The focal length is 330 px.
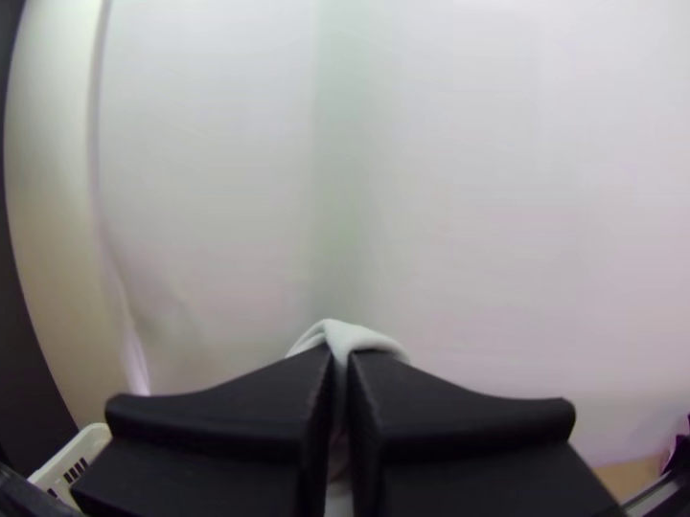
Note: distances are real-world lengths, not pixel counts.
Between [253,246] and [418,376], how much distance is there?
0.511 metres

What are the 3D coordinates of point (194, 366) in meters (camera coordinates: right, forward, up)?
(-0.336, 0.656, -0.240)

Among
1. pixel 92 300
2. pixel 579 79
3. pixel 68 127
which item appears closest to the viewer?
pixel 579 79

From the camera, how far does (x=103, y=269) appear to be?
60.7cm

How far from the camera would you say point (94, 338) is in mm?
683

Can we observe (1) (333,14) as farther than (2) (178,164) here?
No

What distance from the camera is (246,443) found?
3.8 centimetres

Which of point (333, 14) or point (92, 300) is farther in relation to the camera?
point (92, 300)

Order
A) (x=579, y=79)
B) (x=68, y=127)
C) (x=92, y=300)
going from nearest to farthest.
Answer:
(x=579, y=79) < (x=68, y=127) < (x=92, y=300)

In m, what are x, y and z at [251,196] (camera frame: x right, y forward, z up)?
(-0.152, 0.519, 0.101)

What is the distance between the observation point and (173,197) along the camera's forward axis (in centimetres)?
53.6

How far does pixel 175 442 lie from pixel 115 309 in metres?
0.797

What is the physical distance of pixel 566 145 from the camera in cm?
41.3

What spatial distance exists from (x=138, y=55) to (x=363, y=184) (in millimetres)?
507

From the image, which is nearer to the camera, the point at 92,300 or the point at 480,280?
the point at 480,280

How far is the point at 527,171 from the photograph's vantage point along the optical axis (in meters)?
0.443

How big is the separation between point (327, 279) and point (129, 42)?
61.6cm

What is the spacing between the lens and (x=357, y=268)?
0.537m

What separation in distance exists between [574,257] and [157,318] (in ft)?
2.713

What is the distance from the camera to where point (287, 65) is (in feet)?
1.447

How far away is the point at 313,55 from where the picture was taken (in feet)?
1.415

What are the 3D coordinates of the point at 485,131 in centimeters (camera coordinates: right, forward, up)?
(20.9, 43.5, 18.9)

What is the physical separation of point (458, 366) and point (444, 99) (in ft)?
1.509
